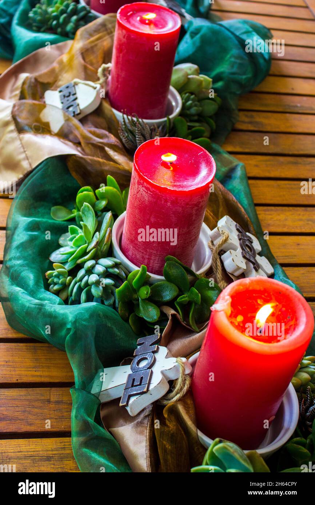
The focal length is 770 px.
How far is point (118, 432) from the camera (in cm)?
71.8
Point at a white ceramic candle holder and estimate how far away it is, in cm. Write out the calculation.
Position in the image: (276, 426)
Edges: (197, 430), (295, 427)
Size in the image = sqrt((295 - 197)^2 + (430 - 427)^2) = 98 px
Actual size ≈ 8.9 cm
Distance = focal length * actual size / size in the image = 770 * 8.9 / 98 = 69.9 cm
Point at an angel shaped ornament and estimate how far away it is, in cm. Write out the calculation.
Position in the image: (240, 250)
Edges: (217, 222), (267, 277)
Size in the image = sqrt((267 - 217)^2 + (277 - 222)^2) = 74 px
Actual size ≈ 7.9 cm
Distance = focal length * actual size / size in the image = 770 * 7.9 / 74 = 82.2 cm
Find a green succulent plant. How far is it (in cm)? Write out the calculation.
Position in the image: (164, 293)
Edges: (118, 300), (219, 291)
Size in the image = sqrt((219 - 118)^2 + (300 - 291)^2) = 101 px
Actual size ≈ 10.1 cm
Distance = focal length * actual size / size in the image = 770 * 10.1 / 101 = 77.0 cm
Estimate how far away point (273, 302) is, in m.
0.655
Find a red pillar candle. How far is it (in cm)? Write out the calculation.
Position in the image: (167, 202)
Edges: (150, 271), (182, 138)
Size in the image = sqrt((182 - 150)^2 + (271 - 138)^2) = 137 px
Actual size ≈ 13.6 cm
Distance = focal length * actual size / size in the image = 770 * 13.6 / 137 = 76.4 cm
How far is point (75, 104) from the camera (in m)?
0.994
